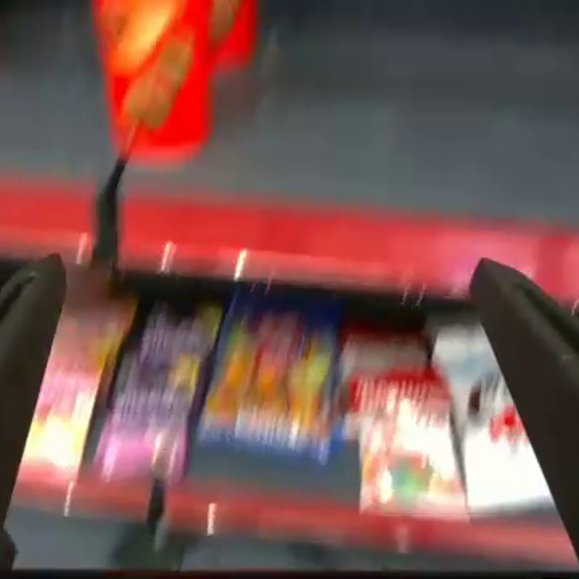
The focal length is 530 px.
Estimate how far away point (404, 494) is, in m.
0.607
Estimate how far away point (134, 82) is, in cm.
30.8
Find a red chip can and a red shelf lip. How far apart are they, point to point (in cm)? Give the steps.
Red chip can: pixel (153, 31), depth ≈ 28.7 cm
Red shelf lip: pixel (198, 232), depth ≈ 31.5 cm
Gap across the image ≈ 11.0 cm
Depth gap = 31.5 − 28.7 = 2.8 cm
Total distance = √(gap across the image² + depth gap²) = √(11.0² + 2.8²) = 11.4 cm
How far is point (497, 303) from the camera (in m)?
0.114
